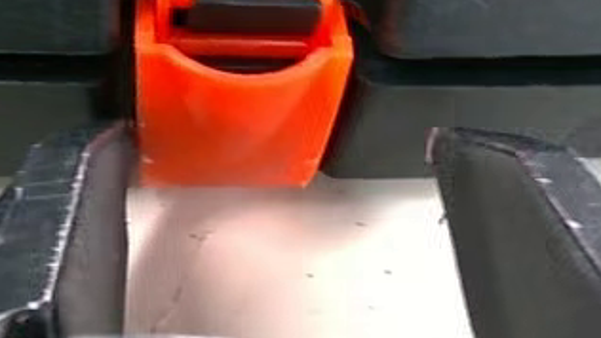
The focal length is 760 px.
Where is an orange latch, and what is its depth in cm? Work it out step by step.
Location: (242, 97)
Endpoints: (134, 76), (350, 76)
Apparent size = 350 - 134 = 216 px
True size: about 2.6 cm
Distance from the camera = focal length * true size / apparent size = 760 * 2.6 / 216 = 9.1 cm
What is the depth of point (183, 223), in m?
0.125
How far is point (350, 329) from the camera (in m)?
0.114
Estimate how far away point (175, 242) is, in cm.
12.2
